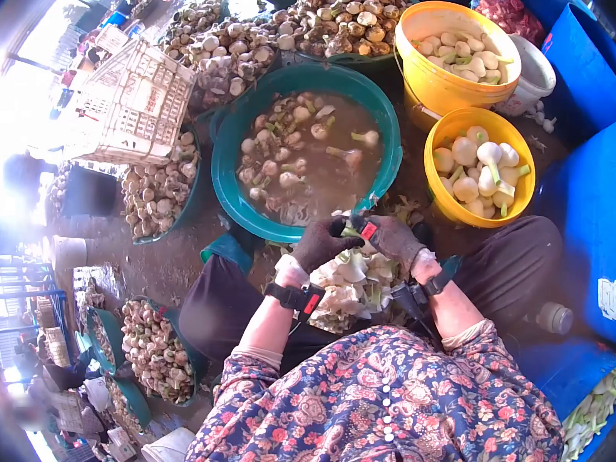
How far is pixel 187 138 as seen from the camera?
734 millimetres

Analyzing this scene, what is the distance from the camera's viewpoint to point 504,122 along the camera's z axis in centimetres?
36.5

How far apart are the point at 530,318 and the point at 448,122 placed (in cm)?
61.3

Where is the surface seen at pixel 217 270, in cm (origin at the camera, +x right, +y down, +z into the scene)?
(-21.9, 9.3, 53.7)

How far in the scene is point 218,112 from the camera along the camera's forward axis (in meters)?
0.651

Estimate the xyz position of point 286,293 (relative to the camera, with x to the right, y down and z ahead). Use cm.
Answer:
(-3.5, 9.9, 36.6)

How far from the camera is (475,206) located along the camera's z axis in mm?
419

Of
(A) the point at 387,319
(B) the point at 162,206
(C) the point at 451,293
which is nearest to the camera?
(C) the point at 451,293

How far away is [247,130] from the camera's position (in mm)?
727

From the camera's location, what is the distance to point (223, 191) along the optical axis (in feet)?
2.265

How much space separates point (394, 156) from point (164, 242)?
3.435ft

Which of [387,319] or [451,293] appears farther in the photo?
[387,319]

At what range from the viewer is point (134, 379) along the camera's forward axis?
1.287m

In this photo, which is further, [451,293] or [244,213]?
[244,213]

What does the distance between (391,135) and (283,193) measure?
13.39 inches

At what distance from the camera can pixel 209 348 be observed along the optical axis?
1.392ft

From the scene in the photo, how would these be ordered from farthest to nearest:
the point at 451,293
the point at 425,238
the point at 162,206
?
the point at 162,206 → the point at 425,238 → the point at 451,293

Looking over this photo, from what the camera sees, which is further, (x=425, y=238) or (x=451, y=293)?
(x=425, y=238)

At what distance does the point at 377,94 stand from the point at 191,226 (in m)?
0.868

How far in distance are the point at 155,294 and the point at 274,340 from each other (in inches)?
39.74

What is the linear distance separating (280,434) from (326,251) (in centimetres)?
28.5

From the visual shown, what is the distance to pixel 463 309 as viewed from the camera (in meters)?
0.293

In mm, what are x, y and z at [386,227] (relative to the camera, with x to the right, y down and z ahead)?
(129, -6, 380)
